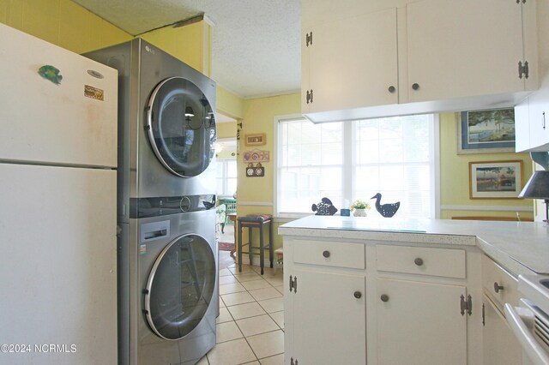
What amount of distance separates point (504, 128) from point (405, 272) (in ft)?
9.70

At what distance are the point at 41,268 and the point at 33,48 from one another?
0.86m

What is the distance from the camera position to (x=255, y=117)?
14.0 ft

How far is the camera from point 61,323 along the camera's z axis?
1067mm

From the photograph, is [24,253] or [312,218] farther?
[312,218]

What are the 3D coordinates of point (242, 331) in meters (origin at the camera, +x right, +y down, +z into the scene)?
(-0.27, 1.24, 2.17)

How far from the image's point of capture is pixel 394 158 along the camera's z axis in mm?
3586

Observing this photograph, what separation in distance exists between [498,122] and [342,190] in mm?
2012

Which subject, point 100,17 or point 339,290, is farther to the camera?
point 100,17

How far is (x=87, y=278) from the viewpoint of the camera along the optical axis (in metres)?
1.17

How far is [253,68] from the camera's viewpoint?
10.7 feet

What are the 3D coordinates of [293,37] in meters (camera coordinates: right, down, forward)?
(0.19, -1.41, 2.53)

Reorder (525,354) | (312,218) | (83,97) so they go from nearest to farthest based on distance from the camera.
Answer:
(525,354), (83,97), (312,218)

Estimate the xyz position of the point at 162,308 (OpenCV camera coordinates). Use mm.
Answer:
(-611, 686, 1418)

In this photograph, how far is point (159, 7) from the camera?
2.06 meters

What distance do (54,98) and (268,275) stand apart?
313 cm

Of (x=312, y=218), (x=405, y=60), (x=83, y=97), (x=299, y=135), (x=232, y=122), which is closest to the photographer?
(x=83, y=97)

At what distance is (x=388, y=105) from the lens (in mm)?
1563

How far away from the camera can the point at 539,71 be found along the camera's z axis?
129cm

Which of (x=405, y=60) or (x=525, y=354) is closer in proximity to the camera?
(x=525, y=354)

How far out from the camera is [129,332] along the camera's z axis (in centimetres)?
129

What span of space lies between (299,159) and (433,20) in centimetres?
276

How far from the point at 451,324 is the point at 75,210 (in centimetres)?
177
